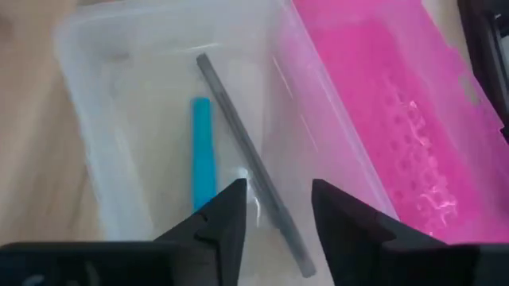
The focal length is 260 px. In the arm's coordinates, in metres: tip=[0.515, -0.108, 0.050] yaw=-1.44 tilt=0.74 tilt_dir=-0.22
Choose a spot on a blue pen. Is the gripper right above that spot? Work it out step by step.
Blue pen: at (205, 151)
Going straight down, the gripper lands at: (245, 202)
Gap right in the picture ≈ -0.027 m
Gap up in the picture ≈ 0.027 m
Picture right, in the arm's axes = (cos(yaw), sin(yaw)) = (cos(-1.44), sin(-1.44)) = (0.130, -0.991)
Picture up, in the arm's axes = (-sin(yaw), cos(yaw)) = (0.991, 0.130)
Move = gap right · picture right + gap up · picture up = -0.027 · (0.130, -0.991) + 0.027 · (0.991, 0.130) = (0.023, 0.030) m
New position = tip + move = (0.515, -0.108) + (0.023, 0.030) = (0.538, -0.078) m
Distance to move = √(0.023² + 0.030²) = 0.038 m
Lined up (within 0.02 m)? 0.038 ≥ 0.02, so no
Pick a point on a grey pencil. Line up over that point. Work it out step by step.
Grey pencil: at (250, 162)
Going straight down, the gripper lands at: (245, 202)
Gap right in the picture ≈ 0.003 m
Gap up in the picture ≈ 0.025 m
Picture right, in the arm's axes = (cos(yaw), sin(yaw)) = (cos(-1.44), sin(-1.44)) = (0.130, -0.991)
Picture up, in the arm's axes = (-sin(yaw), cos(yaw)) = (0.991, 0.130)
Move = gap right · picture right + gap up · picture up = 0.003 · (0.130, -0.991) + 0.025 · (0.991, 0.130) = (0.025, 0.000) m
New position = tip + move = (0.515, -0.108) + (0.025, 0.000) = (0.540, -0.108) m
Distance to move = √(0.025² + 0.000²) = 0.025 m
Lined up before moving (within 0.02 m)? 0.025 ≥ 0.02, so no
